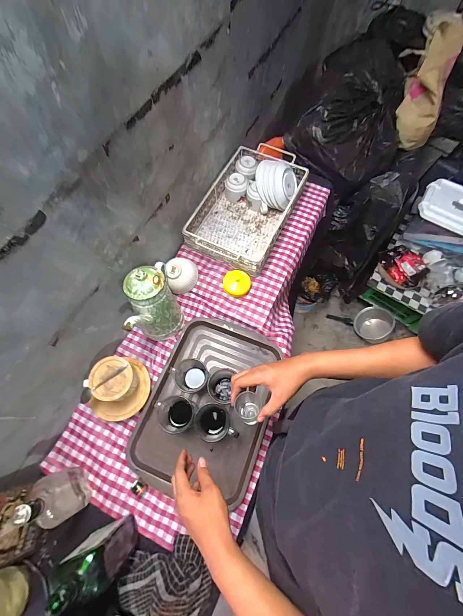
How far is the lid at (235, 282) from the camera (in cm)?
74.6
